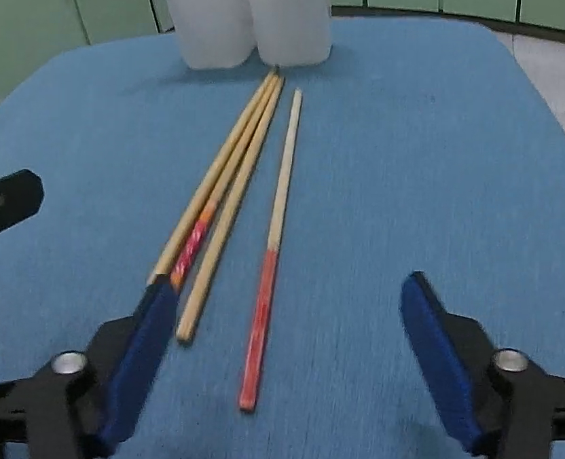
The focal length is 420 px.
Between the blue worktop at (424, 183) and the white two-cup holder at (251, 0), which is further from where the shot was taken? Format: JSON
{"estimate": "white two-cup holder"}
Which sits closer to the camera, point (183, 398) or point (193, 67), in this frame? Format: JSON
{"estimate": "point (183, 398)"}
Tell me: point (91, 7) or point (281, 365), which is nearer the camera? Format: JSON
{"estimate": "point (281, 365)"}
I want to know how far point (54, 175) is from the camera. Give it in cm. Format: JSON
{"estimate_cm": 28.4}
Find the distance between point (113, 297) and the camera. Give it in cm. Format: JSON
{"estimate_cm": 19.7}
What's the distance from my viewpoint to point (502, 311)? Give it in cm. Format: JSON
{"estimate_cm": 16.1}
